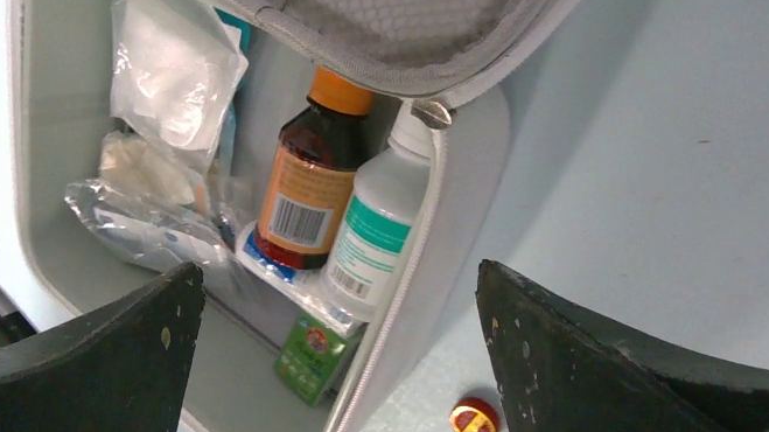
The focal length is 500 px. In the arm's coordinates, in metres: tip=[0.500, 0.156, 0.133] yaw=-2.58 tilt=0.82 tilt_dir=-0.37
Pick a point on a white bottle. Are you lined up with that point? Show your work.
White bottle: pixel (390, 178)
Spot straight below the gripper: (468, 197)
Error right in the picture: about -0.019 m
Error up in the picture: about 0.014 m
Picture right, in the arm's axes = (cos(yaw), sin(yaw)) = (cos(-2.58), sin(-2.58)) = (-0.846, -0.533)
Picture up, in the arm's axes = (-sin(yaw), cos(yaw)) = (0.533, -0.846)
Move = error right * picture right + error up * picture up = -0.019 * (-0.846, -0.533) + 0.014 * (0.533, -0.846) = (0.024, -0.002) m
New position = tip + move = (0.500, 0.156) + (0.024, -0.002) = (0.524, 0.154) m
Length of the move = sqrt(0.024^2 + (-0.002)^2) = 0.024 m
Lined up (within 0.02 m)? 0.024 >= 0.02, so no
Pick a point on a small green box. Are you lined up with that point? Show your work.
Small green box: pixel (314, 355)
Spot straight below the gripper: (468, 197)
Error right in the picture: about -0.076 m
Error up in the picture: about -0.098 m
Picture right, in the arm's axes = (cos(yaw), sin(yaw)) = (cos(-2.58), sin(-2.58)) = (-0.846, -0.533)
Picture up, in the arm's axes = (-sin(yaw), cos(yaw)) = (0.533, -0.846)
Move = error right * picture right + error up * picture up = -0.076 * (-0.846, -0.533) + (-0.098) * (0.533, -0.846) = (0.012, 0.123) m
New position = tip + move = (0.500, 0.156) + (0.012, 0.123) = (0.512, 0.279) m
Length of the move = sqrt(0.012^2 + 0.123^2) = 0.124 m
Lined up (within 0.02 m)? 0.124 >= 0.02, so no
